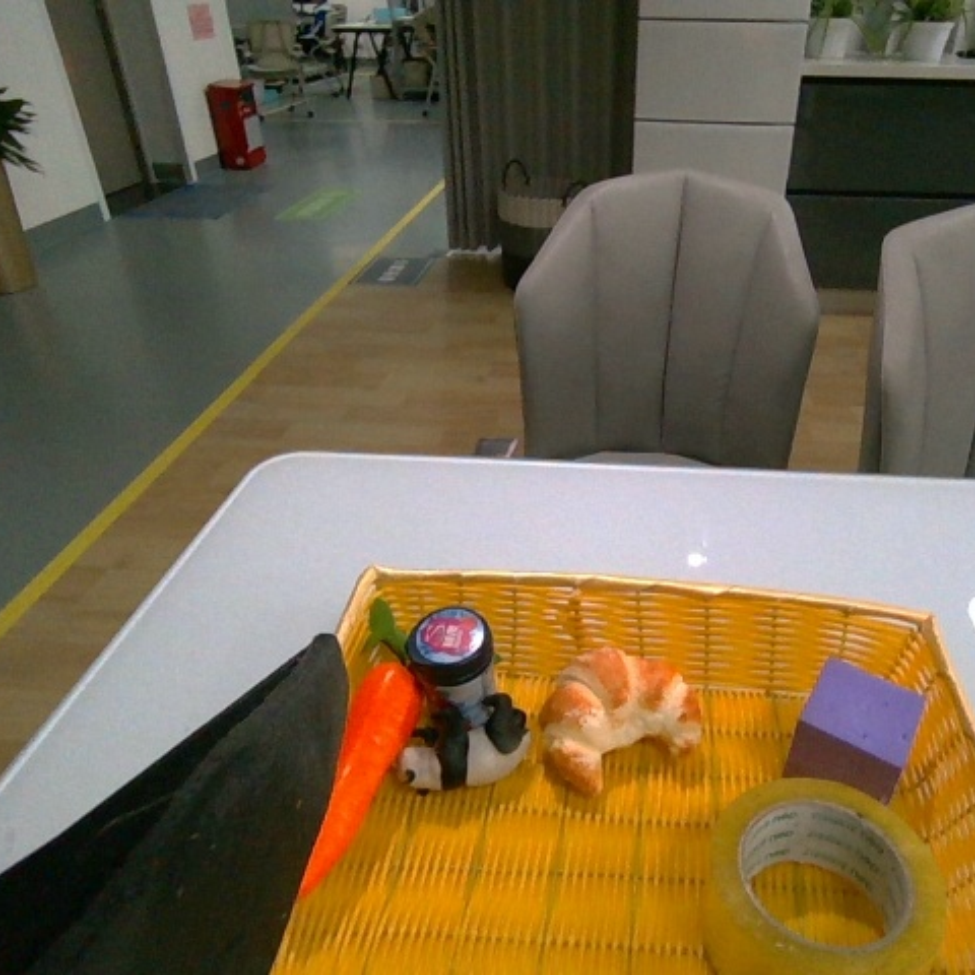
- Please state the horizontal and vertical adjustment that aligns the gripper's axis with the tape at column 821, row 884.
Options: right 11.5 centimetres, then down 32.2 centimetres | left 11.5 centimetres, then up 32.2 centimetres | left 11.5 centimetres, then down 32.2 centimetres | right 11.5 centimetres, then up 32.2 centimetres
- right 11.5 centimetres, then down 32.2 centimetres
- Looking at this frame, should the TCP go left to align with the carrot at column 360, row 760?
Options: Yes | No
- Yes
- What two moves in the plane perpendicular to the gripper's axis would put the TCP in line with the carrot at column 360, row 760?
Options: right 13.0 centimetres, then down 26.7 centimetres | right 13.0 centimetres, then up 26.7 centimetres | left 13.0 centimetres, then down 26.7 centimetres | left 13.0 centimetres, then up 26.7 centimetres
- left 13.0 centimetres, then down 26.7 centimetres
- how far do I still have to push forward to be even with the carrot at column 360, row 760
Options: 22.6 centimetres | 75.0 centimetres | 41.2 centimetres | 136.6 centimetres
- 22.6 centimetres
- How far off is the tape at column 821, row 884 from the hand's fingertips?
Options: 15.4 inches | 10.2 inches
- 15.4 inches
